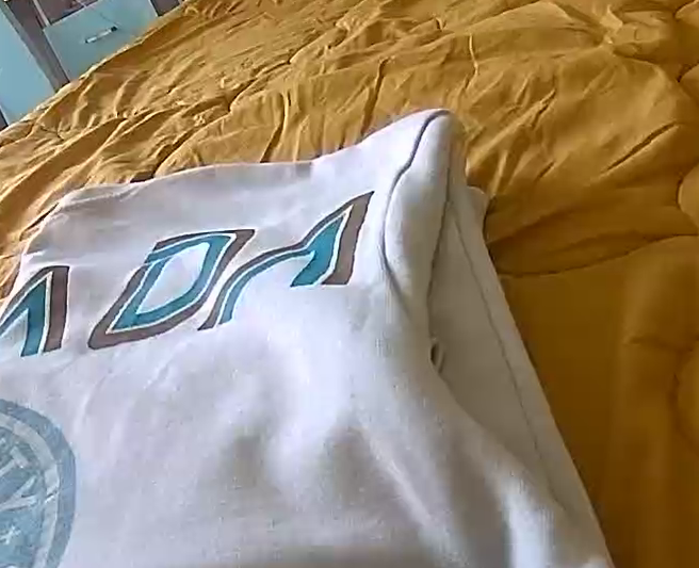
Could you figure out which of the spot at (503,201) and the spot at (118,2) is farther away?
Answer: Looks like the spot at (118,2).
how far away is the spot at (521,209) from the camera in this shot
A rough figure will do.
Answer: I'd say 32 cm.
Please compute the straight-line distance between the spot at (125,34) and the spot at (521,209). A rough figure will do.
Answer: Estimated: 179 cm.
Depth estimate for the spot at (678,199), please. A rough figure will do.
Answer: Somewhere near 29 cm.
